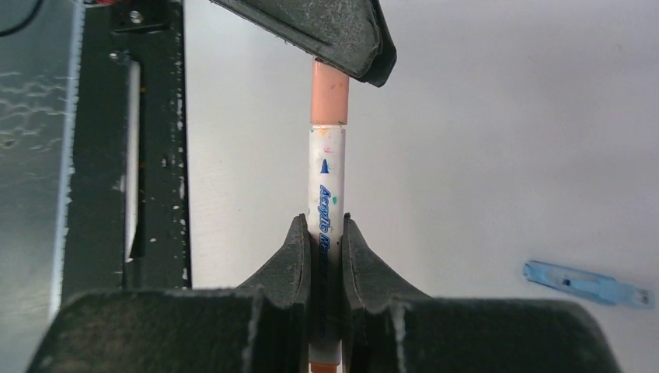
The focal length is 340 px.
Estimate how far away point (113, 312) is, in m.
0.033
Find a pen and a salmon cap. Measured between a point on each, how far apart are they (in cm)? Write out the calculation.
Pen: pixel (326, 207), depth: about 11.6 cm
Salmon cap: pixel (331, 92), depth: about 11.3 cm
Gap across the image: about 3.9 cm
Depth gap = 11.6 - 11.3 = 0.3 cm
Straight-line distance = sqrt(gap across the image^2 + depth gap^2) = sqrt(3.9^2 + 0.3^2) = 3.9 cm
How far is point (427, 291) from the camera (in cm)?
32.2
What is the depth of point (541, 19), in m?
0.414
